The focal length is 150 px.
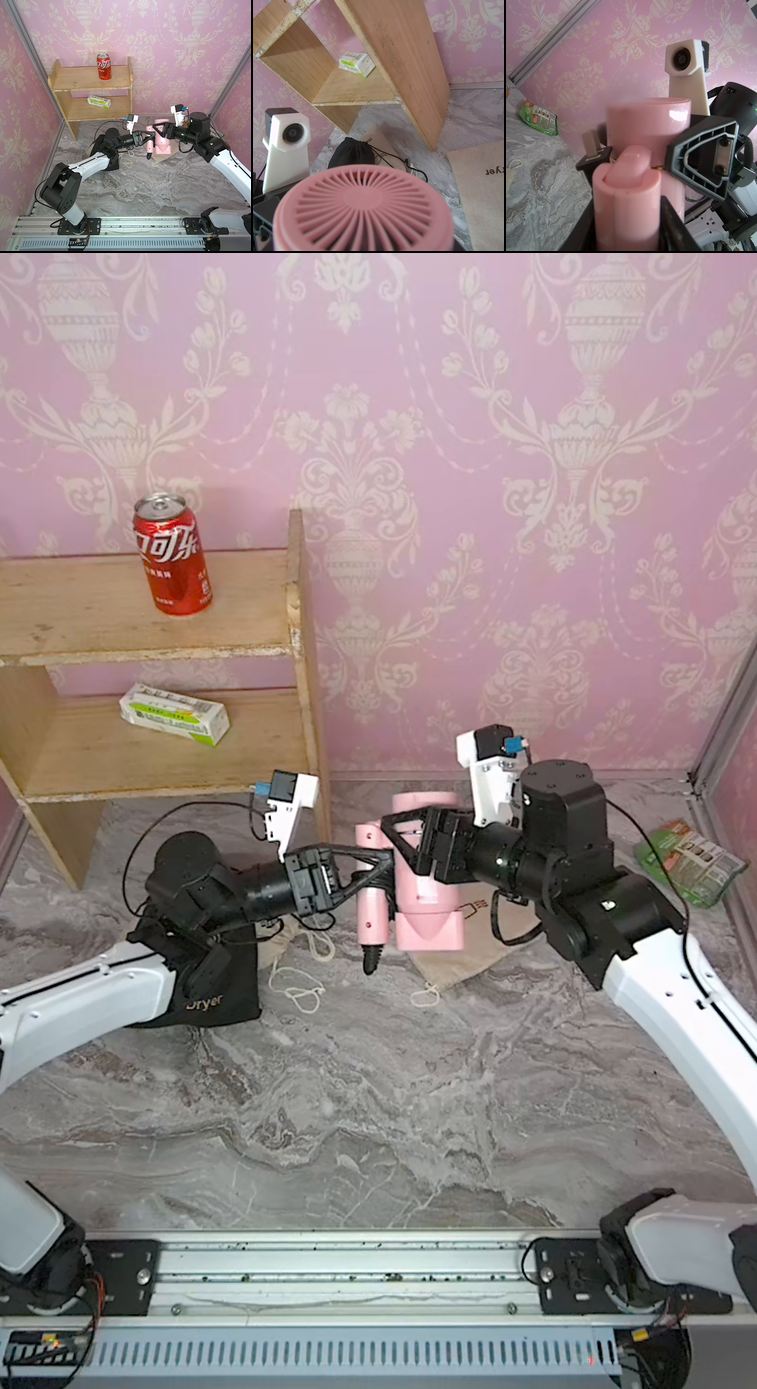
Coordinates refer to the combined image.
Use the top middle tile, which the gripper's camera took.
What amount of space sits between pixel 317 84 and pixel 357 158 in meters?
0.323

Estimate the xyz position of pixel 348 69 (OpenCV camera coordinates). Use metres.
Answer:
(-0.097, -0.167, 0.485)

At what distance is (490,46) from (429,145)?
0.273 meters

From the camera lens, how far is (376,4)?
0.233m

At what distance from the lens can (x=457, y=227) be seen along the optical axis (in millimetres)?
347

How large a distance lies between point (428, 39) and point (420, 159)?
0.290 m

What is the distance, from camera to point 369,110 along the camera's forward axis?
27.70 inches

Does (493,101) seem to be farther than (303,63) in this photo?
No

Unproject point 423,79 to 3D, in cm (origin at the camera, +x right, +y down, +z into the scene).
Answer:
(10.2, -9.9, 37.2)

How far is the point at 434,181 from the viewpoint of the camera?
41.4 cm

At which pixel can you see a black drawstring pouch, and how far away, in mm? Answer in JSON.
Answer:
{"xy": [350, 154], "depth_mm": 417}

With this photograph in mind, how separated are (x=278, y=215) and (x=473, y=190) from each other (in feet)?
1.329

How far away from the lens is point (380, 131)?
21.47 inches

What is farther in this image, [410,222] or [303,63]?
[303,63]

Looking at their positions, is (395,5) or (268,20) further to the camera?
(268,20)

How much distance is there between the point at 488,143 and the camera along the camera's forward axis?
1.305ft

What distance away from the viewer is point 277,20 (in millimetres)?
444

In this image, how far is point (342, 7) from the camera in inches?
7.68
